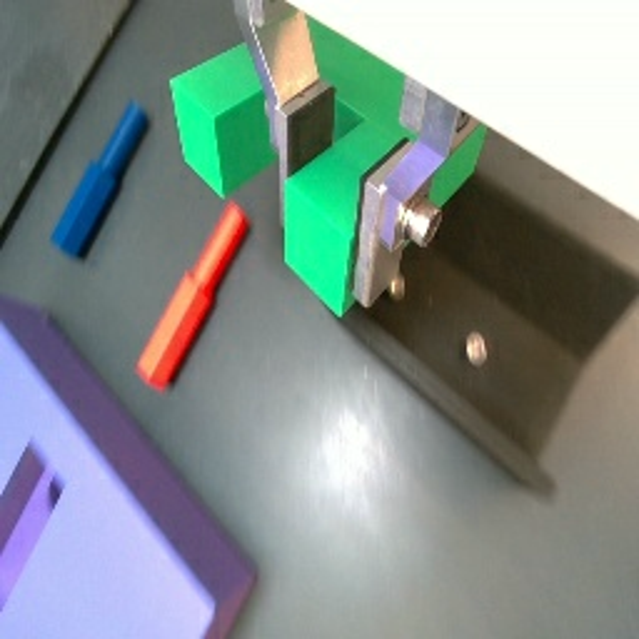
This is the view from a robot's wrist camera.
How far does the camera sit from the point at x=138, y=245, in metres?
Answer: 0.292 m.
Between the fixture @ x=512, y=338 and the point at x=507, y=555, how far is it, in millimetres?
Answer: 85 mm.
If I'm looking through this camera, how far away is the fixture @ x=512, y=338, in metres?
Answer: 0.209 m.
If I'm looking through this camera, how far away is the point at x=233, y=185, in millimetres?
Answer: 180 mm.
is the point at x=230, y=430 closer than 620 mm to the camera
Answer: Yes.
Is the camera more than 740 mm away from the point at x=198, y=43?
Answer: No.
